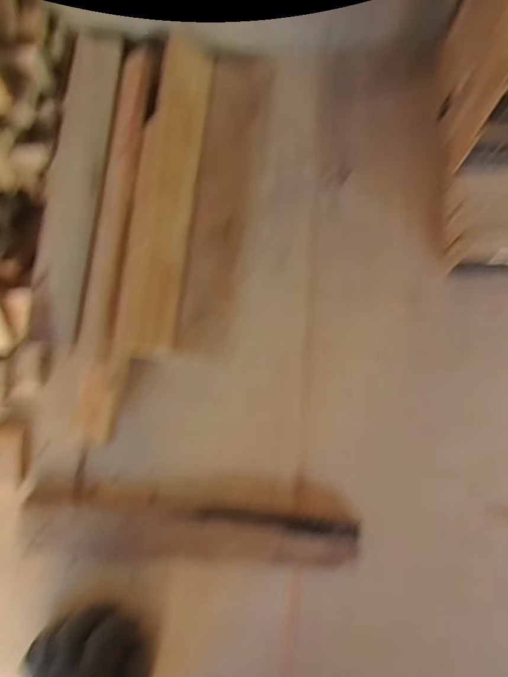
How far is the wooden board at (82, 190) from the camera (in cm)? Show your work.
Opposite edges: (97, 37), (50, 341)
Actual size ≈ 32.9 cm
Size in pixels = √((97 − 50)² + (341 − 37)²) = 308 px
Focal length ≈ 470 px
Depth = focal length × actual size ÷ size in pixels = 470 × 32.9 ÷ 308 = 50.2 cm
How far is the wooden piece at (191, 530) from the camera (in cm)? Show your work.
Opposite edges: (23, 517), (357, 552)
Actual size ≈ 34.0 cm
Size in pixels = √((357 − 23)² + (552 − 517)²) = 336 px
Depth = focal length × actual size ÷ size in pixels = 470 × 34.0 ÷ 336 = 47.6 cm
